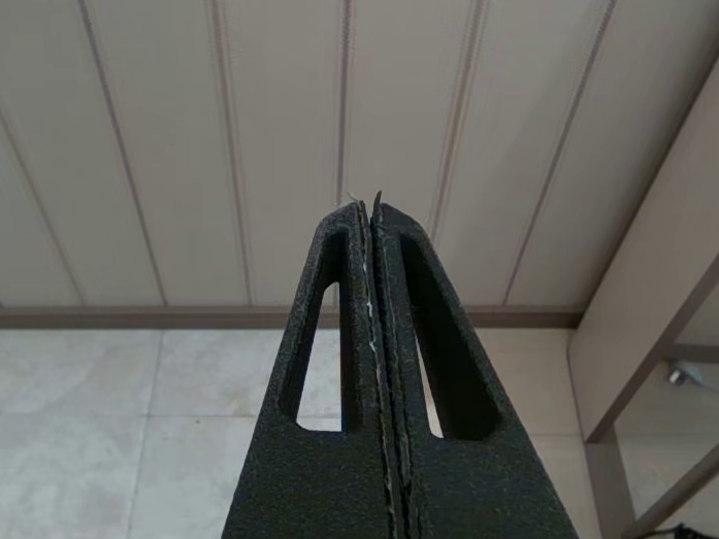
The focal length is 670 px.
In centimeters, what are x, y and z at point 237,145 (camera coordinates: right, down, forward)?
(-13.3, -13.7, 73.3)

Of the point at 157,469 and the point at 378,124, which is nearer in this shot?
the point at 378,124

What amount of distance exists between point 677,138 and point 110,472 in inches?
29.91

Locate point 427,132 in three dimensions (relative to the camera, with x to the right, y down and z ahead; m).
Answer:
(0.074, -0.150, 0.735)

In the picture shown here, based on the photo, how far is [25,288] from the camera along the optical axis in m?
0.91

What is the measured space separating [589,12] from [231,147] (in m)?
0.38

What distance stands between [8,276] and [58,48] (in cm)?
39.0

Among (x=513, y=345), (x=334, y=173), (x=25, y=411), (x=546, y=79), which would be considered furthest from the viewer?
(x=513, y=345)

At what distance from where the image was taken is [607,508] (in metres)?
0.88

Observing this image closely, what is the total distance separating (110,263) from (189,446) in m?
0.26

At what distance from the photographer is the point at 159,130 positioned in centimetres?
71.0

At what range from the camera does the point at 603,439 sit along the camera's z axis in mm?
910

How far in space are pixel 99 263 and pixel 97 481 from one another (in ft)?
0.91

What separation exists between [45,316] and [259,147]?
17.75 inches

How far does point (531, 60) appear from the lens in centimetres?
67.0

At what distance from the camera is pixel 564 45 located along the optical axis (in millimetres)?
659

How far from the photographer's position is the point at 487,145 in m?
0.76

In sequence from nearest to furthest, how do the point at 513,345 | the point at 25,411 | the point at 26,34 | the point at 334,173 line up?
the point at 26,34
the point at 334,173
the point at 25,411
the point at 513,345

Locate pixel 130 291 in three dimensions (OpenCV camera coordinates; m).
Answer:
(-0.318, 0.029, 0.927)

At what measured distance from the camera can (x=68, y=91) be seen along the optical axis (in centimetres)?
66.3

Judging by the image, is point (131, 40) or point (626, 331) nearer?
point (131, 40)

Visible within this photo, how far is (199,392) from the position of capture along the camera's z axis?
92.0cm
